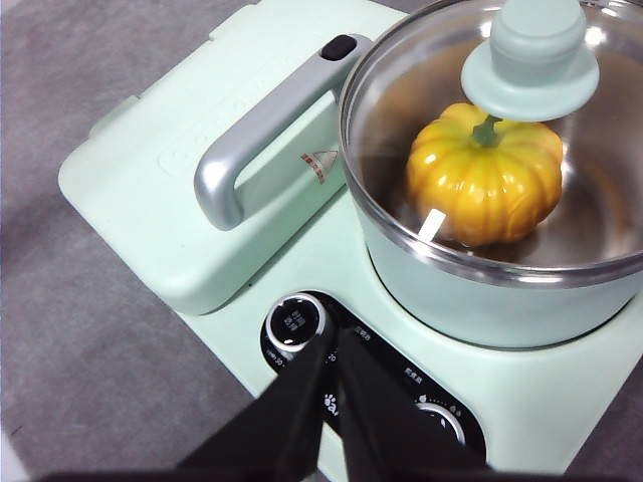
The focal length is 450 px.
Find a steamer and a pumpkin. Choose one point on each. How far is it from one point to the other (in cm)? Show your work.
Steamer: pixel (502, 291), depth ≈ 16.9 cm
Pumpkin: pixel (484, 179), depth ≈ 22.6 cm
Gap in the image plane ≈ 5.1 cm
Depth gap = 22.6 - 16.9 = 5.7 cm
Straight-line distance = √(gap in the image plane² + depth gap²) = √(5.1² + 5.7²) = 7.6 cm
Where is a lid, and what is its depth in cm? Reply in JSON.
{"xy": [530, 55], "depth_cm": 15.7}
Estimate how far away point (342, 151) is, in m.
0.20
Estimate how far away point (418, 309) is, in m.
0.24
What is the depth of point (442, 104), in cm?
25.7
